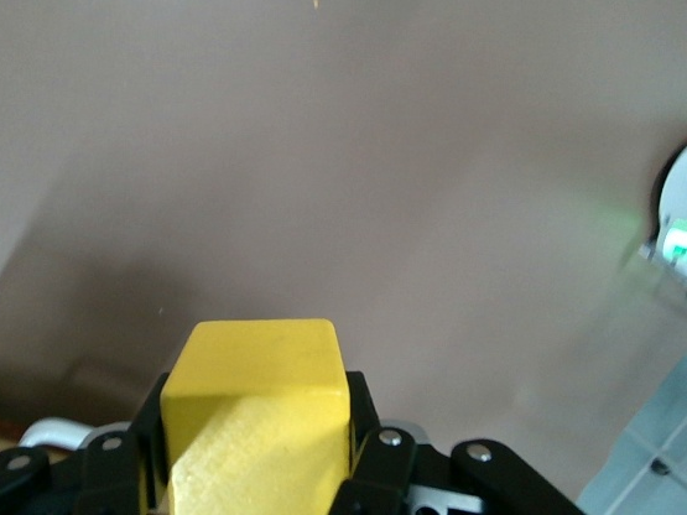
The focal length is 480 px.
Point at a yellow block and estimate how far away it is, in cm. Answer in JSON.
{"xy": [256, 415], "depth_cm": 12.5}
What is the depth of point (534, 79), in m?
0.471
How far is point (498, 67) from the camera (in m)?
0.457
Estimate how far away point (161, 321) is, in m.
0.458
